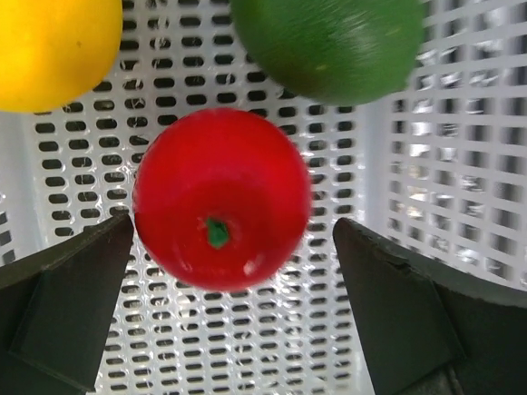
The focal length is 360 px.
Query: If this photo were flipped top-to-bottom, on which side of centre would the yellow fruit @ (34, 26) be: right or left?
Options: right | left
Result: left
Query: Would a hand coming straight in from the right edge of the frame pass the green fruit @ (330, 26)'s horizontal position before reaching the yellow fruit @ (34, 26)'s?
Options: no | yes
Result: yes
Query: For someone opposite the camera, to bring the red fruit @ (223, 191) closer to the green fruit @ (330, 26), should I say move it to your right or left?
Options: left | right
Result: left
